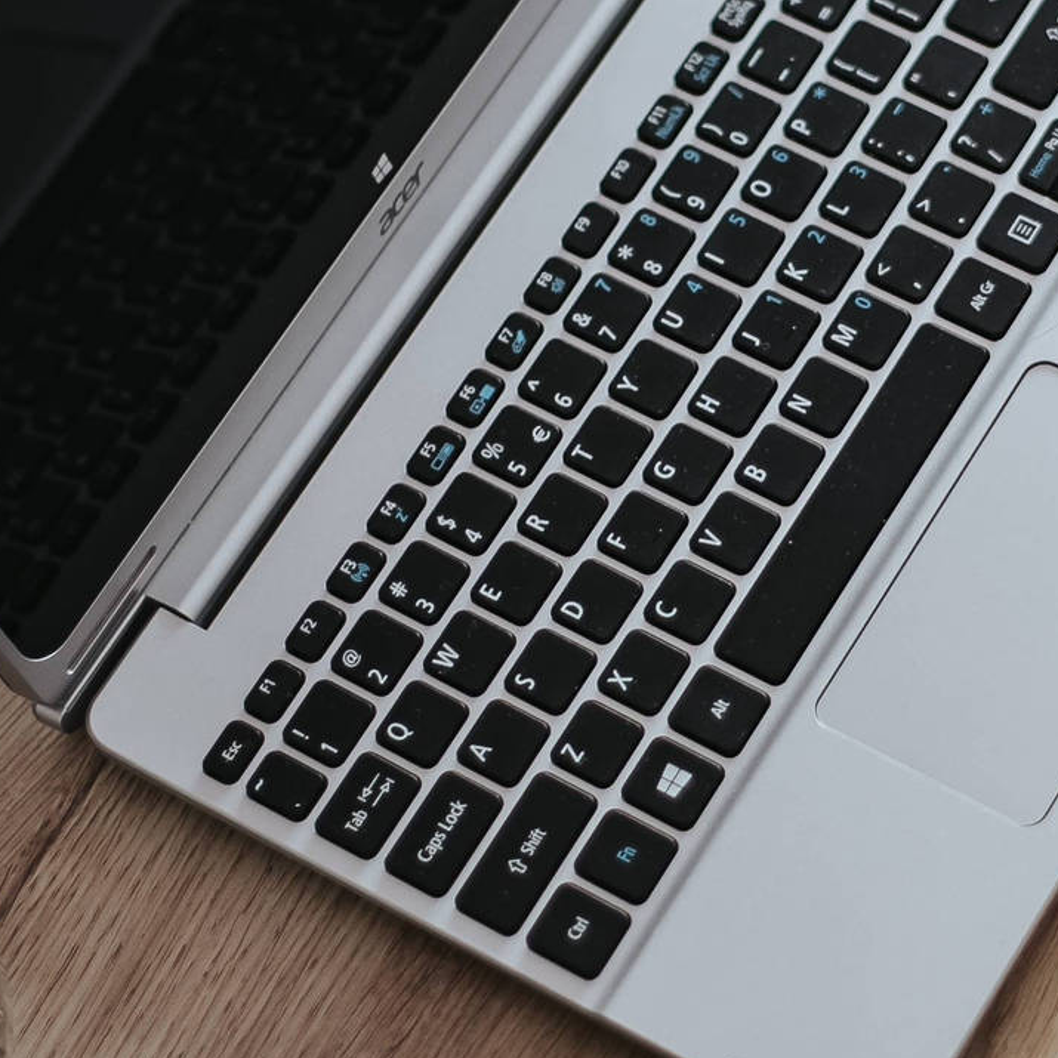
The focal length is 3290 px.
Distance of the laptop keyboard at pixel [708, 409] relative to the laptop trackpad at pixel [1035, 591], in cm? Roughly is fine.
8
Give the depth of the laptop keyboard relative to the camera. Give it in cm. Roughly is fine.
70
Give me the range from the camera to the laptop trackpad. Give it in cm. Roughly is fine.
68
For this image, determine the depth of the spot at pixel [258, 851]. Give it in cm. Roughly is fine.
68
